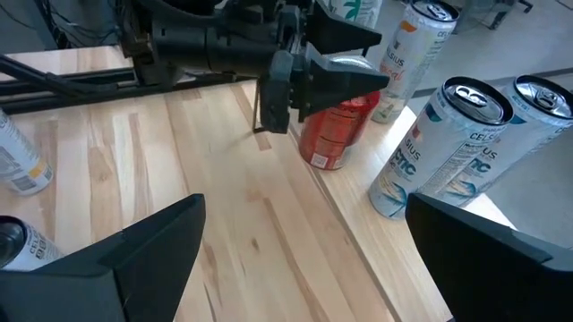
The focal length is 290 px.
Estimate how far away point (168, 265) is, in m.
0.079
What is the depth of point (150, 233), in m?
0.072
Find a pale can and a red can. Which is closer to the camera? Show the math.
Pale can: pixel (466, 114), depth ~ 20.7 cm
Red can: pixel (333, 129), depth ~ 29.6 cm
Comparison: 20.7 < 29.6
Closer to the camera: pale can
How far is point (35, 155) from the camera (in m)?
0.408
